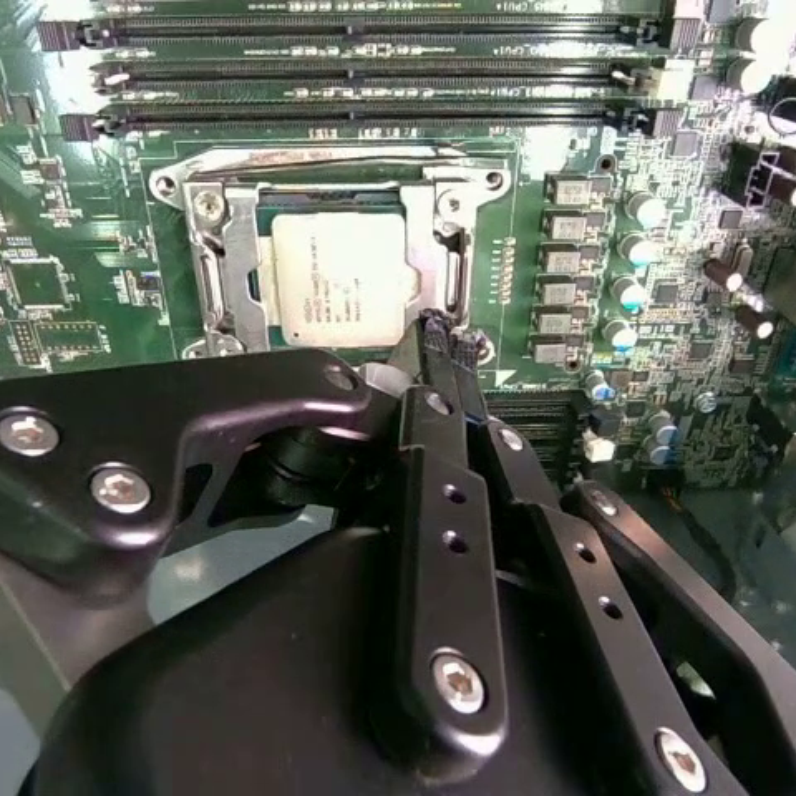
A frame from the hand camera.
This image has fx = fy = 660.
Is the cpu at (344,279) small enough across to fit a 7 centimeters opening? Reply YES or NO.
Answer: YES
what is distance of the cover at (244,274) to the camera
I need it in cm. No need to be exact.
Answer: 19 centimeters
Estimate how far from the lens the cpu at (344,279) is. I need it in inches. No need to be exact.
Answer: 8 inches
